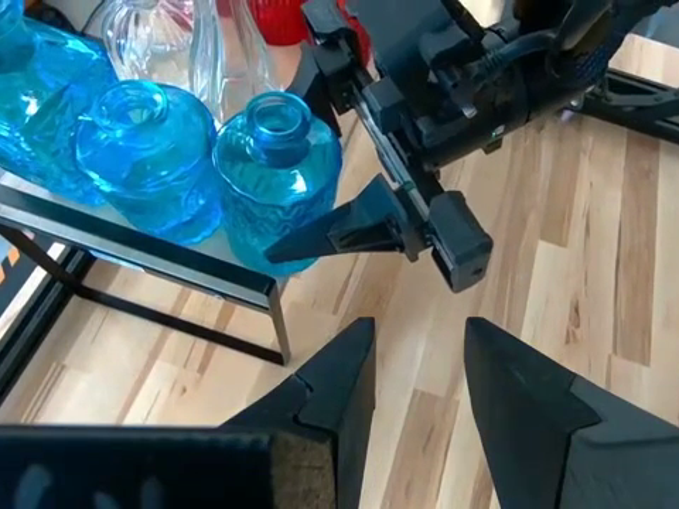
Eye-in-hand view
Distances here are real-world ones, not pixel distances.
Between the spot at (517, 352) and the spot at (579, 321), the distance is 41.7 cm.
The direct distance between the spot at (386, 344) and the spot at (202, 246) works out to 20.2 cm.
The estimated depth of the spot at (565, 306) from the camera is 44.6 cm.
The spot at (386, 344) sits 42.6 cm from the camera.
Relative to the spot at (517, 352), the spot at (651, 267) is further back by 38.5 cm.
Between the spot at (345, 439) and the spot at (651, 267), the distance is 52.7 cm.
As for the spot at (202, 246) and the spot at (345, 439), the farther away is the spot at (202, 246).
